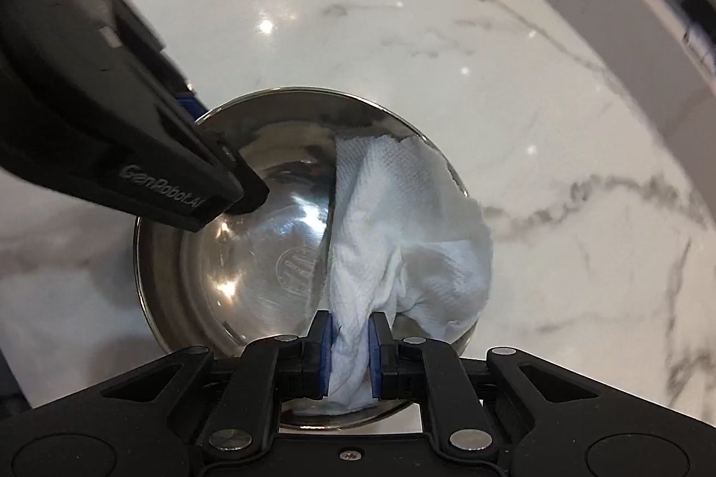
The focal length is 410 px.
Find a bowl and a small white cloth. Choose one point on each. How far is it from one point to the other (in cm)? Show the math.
Bowl: pixel (237, 281), depth ≈ 15.4 cm
Small white cloth: pixel (410, 244), depth ≈ 13.6 cm
Difference in the image plane ≈ 6.6 cm
Depth difference = 15.4 - 13.6 = 1.8 cm
Straight-line distance = √(difference in the image plane² + depth difference²) = √(6.6² + 1.8²) = 6.8 cm
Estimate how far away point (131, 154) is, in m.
0.065
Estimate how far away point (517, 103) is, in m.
0.299
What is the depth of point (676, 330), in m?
0.274
